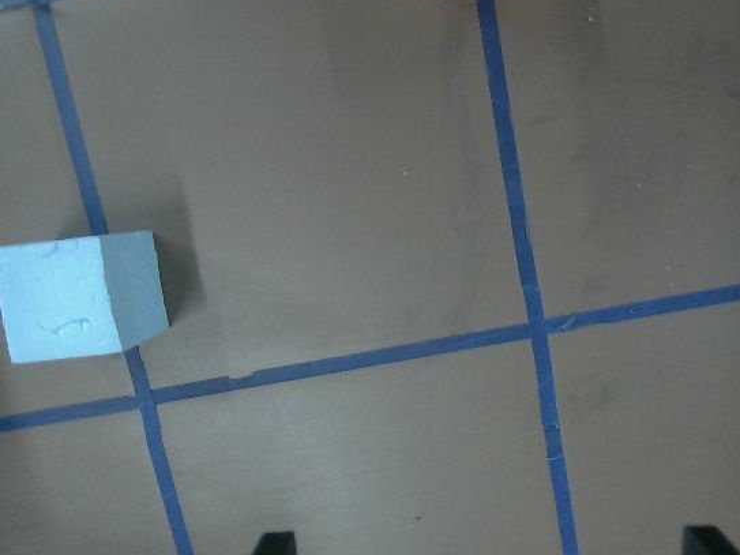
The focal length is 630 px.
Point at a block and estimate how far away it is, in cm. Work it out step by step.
Location: (79, 295)
Edge pixels: (75, 239), (88, 354)
Apparent span = sqrt((88 - 75)^2 + (354 - 239)^2) = 116 px
Actual span ≈ 5.9 cm
Depth = focal length * actual span / apparent span = 630 * 5.9 / 116 = 32.0 cm
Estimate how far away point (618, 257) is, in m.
0.37
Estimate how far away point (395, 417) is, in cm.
39.3
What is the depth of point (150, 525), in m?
0.41
